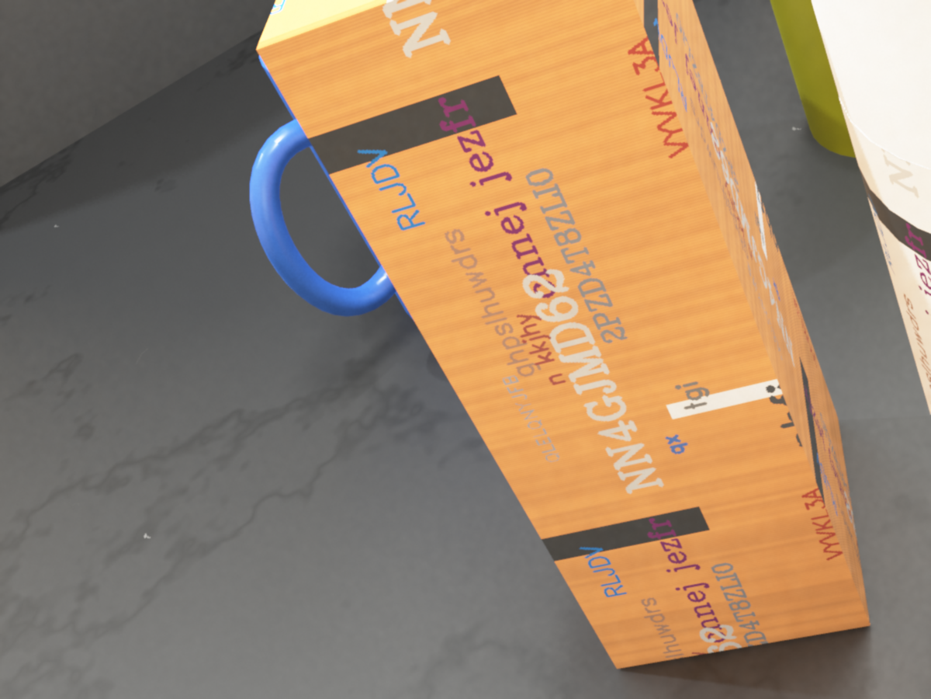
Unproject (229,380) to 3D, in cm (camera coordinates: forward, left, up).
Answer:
(54.0, 9.4, -1.2)

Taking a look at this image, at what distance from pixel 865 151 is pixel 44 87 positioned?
631 millimetres

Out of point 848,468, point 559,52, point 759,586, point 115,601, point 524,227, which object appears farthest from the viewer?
point 115,601

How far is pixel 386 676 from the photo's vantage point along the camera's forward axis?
39.3cm

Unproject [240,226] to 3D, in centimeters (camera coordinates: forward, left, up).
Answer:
(63.1, 10.4, 5.7)

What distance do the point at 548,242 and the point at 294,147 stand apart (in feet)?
0.657

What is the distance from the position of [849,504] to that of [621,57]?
17.3cm

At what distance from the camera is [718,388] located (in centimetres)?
29.1

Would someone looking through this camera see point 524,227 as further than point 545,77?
Yes

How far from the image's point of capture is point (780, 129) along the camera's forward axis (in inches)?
20.12

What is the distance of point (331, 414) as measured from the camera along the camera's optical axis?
49.6 cm

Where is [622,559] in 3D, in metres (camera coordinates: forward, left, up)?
(0.331, -0.038, -0.051)

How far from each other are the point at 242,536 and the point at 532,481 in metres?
0.180

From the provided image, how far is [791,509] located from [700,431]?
3.3 centimetres

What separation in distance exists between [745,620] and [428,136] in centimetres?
15.9

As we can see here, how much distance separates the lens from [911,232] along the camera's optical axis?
0.750 feet

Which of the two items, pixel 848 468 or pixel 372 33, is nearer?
pixel 372 33

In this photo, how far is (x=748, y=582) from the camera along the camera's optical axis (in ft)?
1.091

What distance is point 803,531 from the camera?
318mm

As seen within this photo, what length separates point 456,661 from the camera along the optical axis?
38.7 cm

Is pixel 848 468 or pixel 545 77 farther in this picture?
pixel 848 468

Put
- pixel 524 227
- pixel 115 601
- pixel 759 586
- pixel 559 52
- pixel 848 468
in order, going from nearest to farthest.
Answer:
pixel 559 52
pixel 524 227
pixel 759 586
pixel 848 468
pixel 115 601

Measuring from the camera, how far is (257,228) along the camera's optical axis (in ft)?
1.492
